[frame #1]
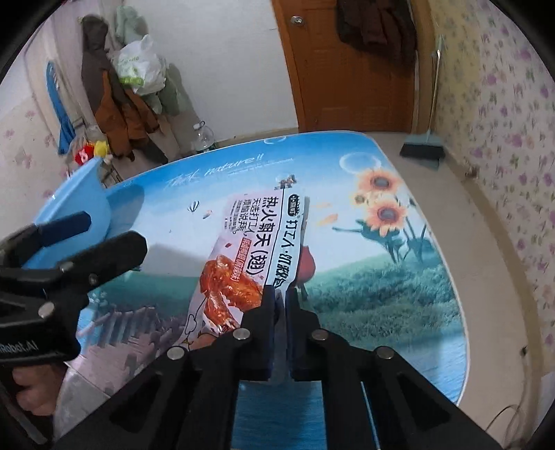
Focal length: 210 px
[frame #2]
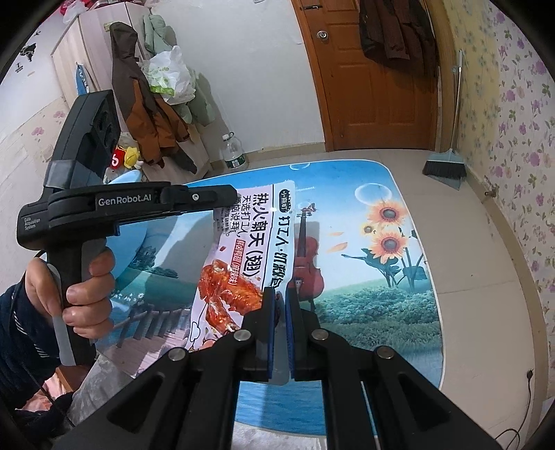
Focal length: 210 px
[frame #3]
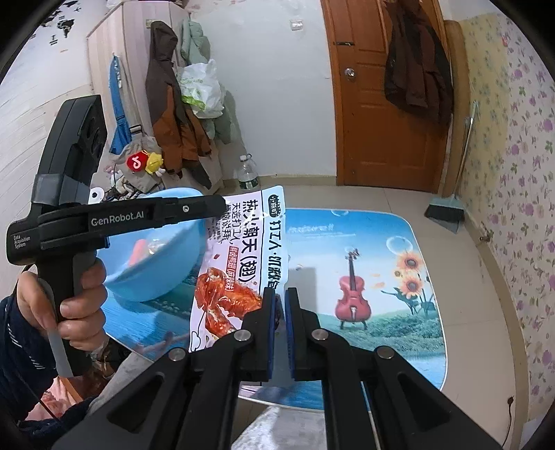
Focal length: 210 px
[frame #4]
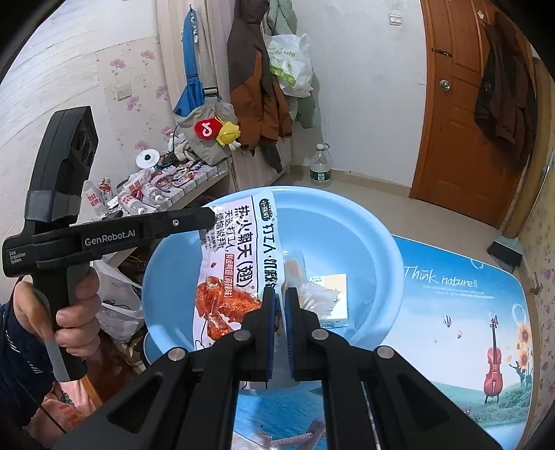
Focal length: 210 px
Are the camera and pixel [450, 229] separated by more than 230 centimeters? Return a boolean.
False
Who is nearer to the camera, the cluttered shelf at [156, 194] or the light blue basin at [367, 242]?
light blue basin
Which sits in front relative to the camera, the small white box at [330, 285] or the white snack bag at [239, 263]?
white snack bag
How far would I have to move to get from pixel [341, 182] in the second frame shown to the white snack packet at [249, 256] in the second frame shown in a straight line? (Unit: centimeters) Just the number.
19.1
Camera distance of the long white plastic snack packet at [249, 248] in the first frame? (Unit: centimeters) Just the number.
15.4
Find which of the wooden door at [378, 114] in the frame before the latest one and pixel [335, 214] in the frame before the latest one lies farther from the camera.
wooden door at [378, 114] in the frame before the latest one
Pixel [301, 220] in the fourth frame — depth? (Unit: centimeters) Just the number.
29.0
